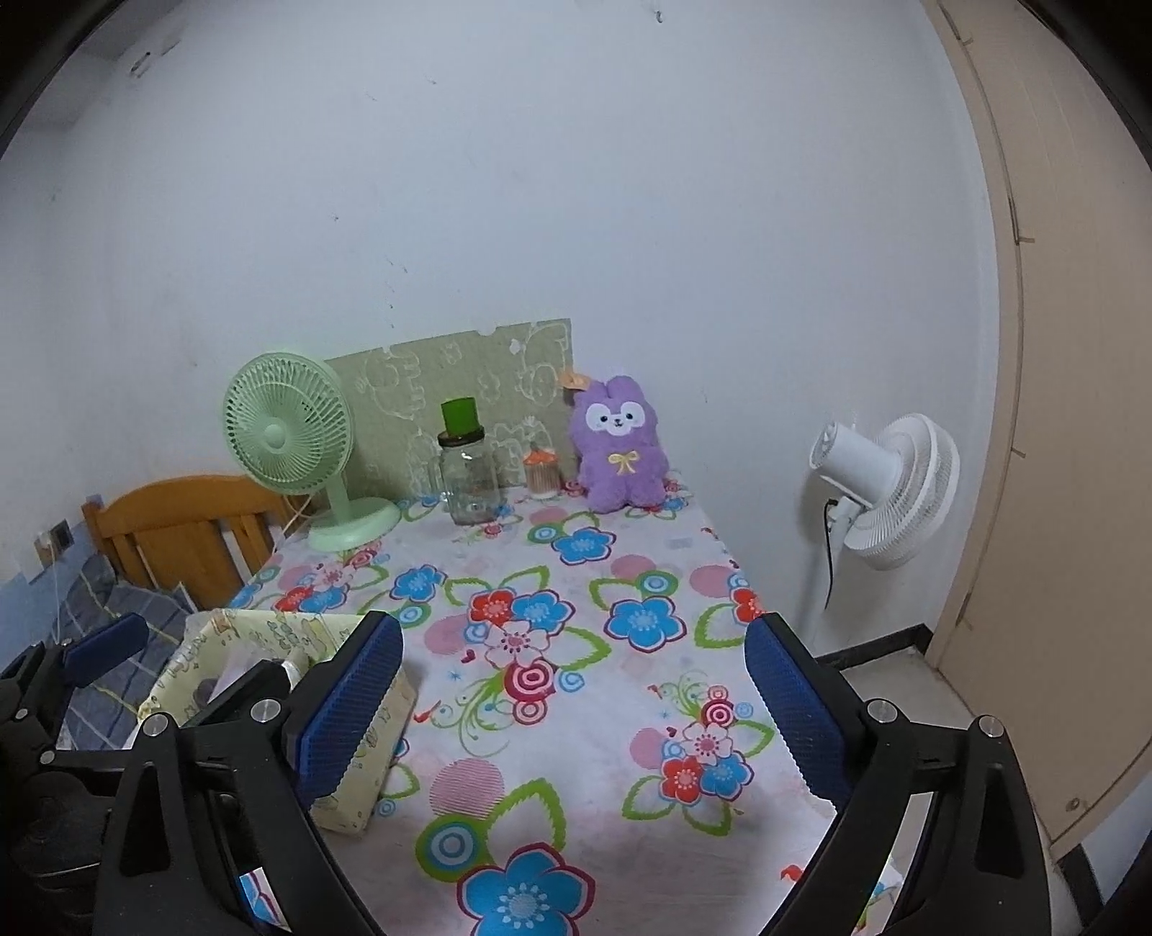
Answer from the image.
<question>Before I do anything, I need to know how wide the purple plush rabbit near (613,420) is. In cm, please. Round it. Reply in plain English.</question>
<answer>The purple plush rabbit near (613,420) measures 12cm across.</answer>
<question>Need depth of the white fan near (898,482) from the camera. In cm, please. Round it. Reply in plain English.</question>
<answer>Looking through the camera, the white fan near (898,482) is about 60cm away.</answer>
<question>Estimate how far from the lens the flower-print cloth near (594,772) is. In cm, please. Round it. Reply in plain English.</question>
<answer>The flower-print cloth near (594,772) appears at a camera distance of 28cm.</answer>
